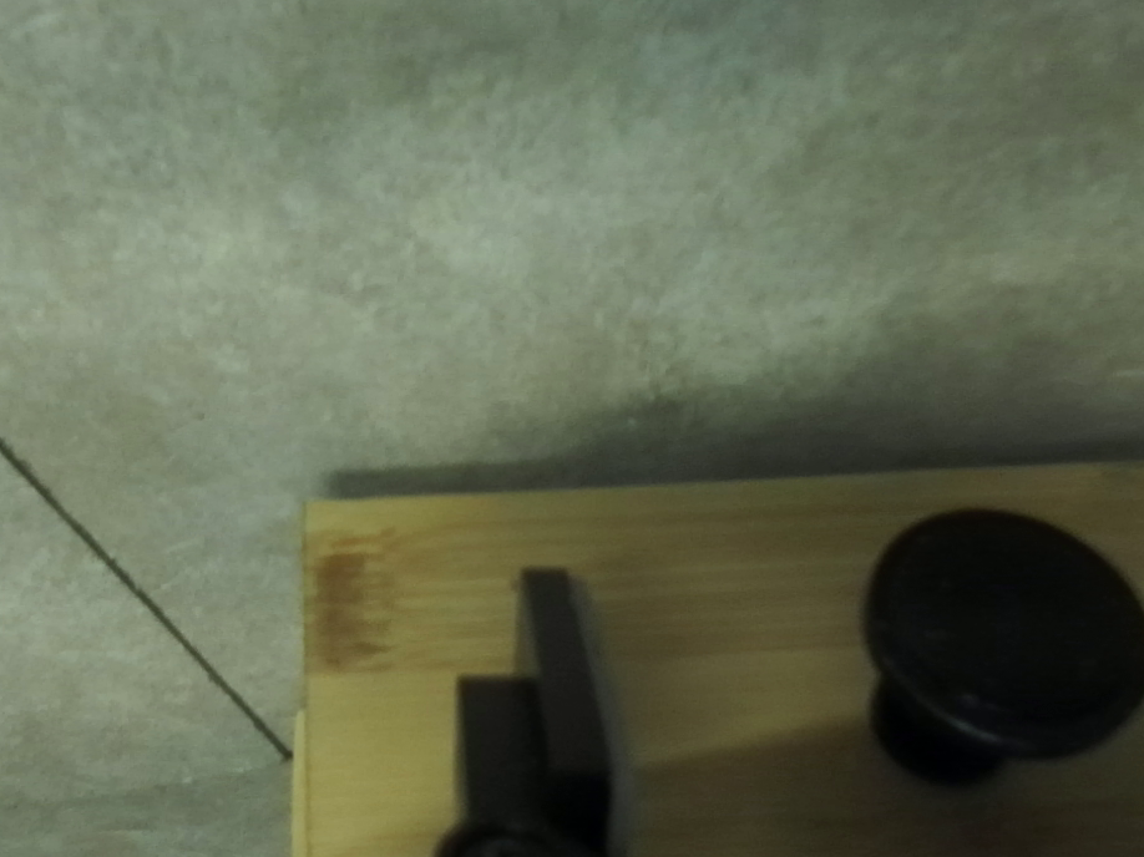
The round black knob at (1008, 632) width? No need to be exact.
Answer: 3 centimetres wide.
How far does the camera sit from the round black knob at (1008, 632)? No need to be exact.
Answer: Its depth is about 15 centimetres.
